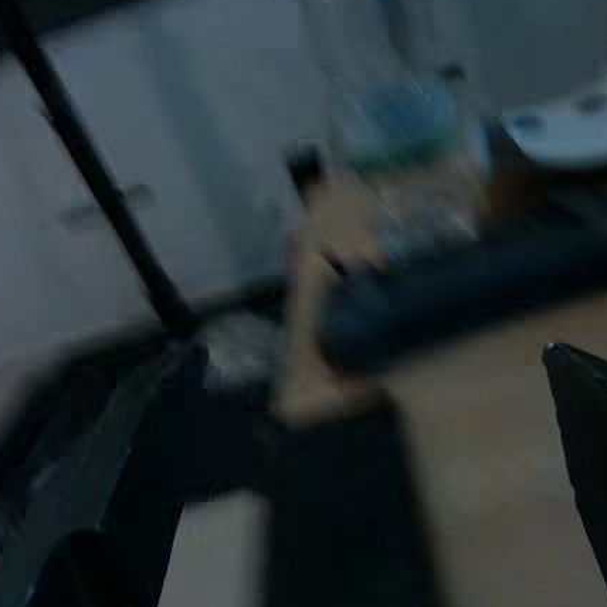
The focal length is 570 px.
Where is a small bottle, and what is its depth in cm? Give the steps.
Pixel: (397, 126)
Edge pixels: (330, 112), (445, 84)
Size in the image = sqrt((445 - 330)^2 + (112 - 84)^2) = 118 px
Actual size ≈ 8.0 cm
Distance = focal length * actual size / size in the image = 570 * 8.0 / 118 = 38.6 cm
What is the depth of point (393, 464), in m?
0.238
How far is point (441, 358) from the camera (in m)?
0.301
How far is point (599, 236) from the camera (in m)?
0.300
